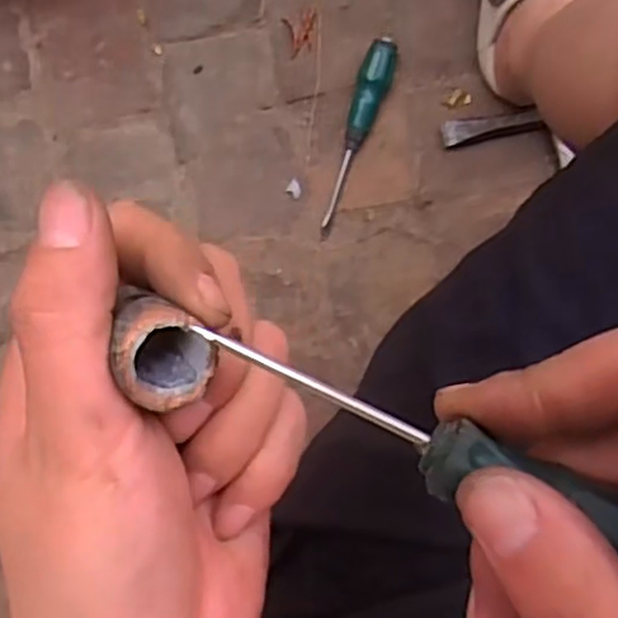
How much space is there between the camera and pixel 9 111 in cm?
79.5

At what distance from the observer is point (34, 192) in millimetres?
788

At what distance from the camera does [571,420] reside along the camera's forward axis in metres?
0.155

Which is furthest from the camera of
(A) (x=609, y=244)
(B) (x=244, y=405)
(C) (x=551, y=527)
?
(A) (x=609, y=244)

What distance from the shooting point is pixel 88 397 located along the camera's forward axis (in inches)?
6.43

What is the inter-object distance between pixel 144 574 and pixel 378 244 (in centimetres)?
60.6

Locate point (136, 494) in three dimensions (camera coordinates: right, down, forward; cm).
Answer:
(-3.7, 4.0, 16.7)

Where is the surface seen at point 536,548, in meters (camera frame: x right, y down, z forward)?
(0.041, 0.044, 0.145)

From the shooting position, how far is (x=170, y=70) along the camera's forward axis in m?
0.776

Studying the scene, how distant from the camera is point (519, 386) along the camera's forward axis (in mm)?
160

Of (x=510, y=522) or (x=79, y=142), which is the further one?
(x=79, y=142)

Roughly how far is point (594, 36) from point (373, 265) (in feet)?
1.235

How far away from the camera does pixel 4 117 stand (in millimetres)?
795

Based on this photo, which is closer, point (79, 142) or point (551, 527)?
point (551, 527)

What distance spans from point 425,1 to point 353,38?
0.074 m

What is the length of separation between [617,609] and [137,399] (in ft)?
0.330

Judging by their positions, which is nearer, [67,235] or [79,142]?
[67,235]

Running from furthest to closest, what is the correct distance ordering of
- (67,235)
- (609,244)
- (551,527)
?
(609,244), (67,235), (551,527)

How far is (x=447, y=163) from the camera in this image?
29.41 inches

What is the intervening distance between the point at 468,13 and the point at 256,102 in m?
0.214

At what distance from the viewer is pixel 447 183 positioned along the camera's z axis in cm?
74.9

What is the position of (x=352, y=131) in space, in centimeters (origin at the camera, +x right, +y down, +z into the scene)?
(4.0, -16.6, 74.2)
